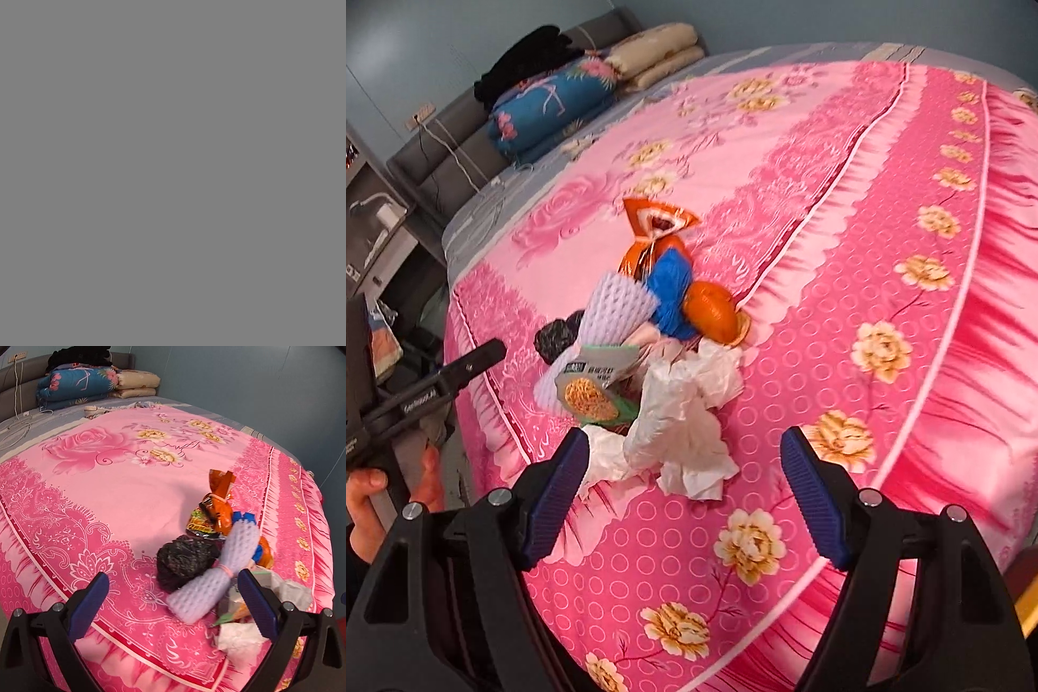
[request] The bed cover @ [896, 265] — depth?
[reply] 24.8 cm
[request] What's the distance to the tissue @ [688, 426] from the camera position?
[reply] 21.0 cm
[request] What's farther from the viewpoint: the point at [658, 561] or the orange wrapper @ [657, 234]?
[reply] the orange wrapper @ [657, 234]
[request] Checking: how far is the green food packet @ [598, 387] from my camera right now?
[reply] 22.8 cm
